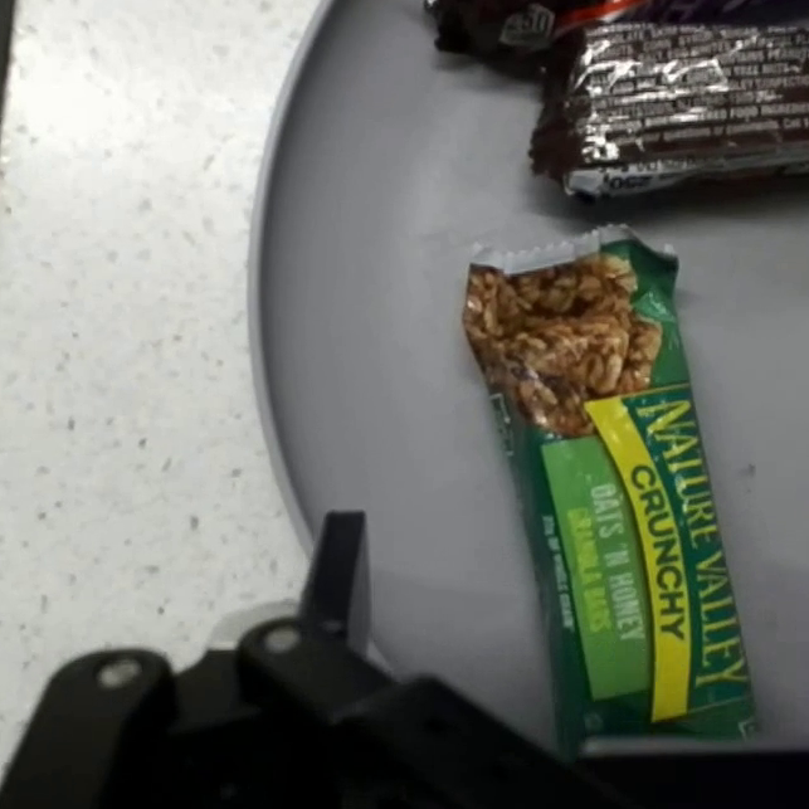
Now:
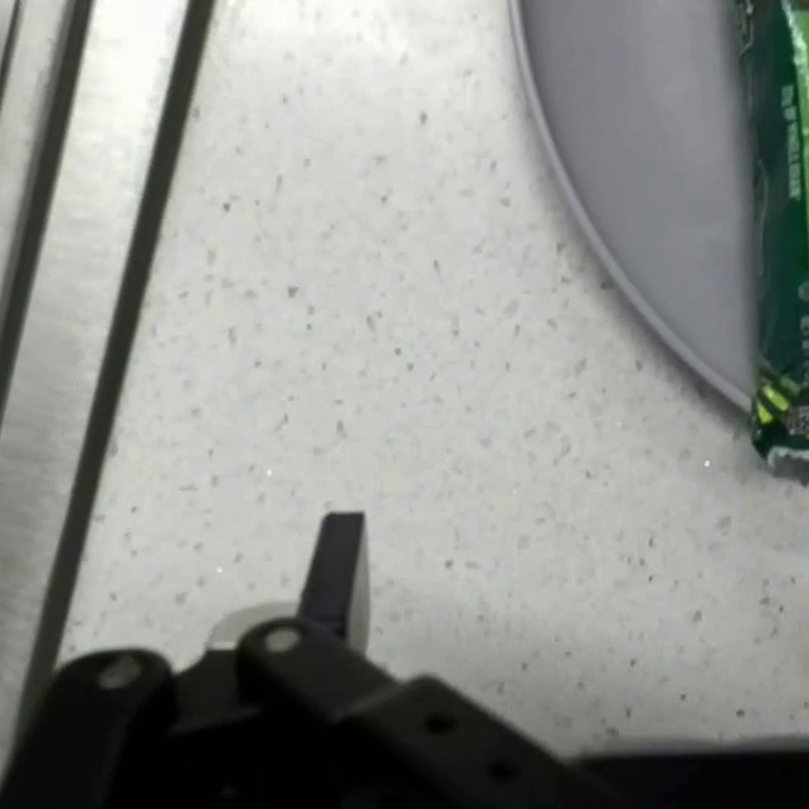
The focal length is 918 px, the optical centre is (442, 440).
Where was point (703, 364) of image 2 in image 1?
hidden
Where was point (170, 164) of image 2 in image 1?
out of view
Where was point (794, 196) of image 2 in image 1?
[568, 626]
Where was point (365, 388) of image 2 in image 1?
out of view
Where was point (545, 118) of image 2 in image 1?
[313, 542]
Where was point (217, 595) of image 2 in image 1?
out of view
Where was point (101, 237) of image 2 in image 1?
out of view
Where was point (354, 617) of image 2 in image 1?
on the gripper
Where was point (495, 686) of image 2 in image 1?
out of view
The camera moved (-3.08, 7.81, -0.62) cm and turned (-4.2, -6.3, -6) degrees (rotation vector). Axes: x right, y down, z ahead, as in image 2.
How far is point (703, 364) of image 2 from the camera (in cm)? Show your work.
Same point in image 1: hidden, so can't triangulate
Depth by eye ≈ 20.9 cm
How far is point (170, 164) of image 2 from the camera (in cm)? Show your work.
Same point in image 1: out of view, so can't triangulate
Depth by eye ≈ 23.4 cm
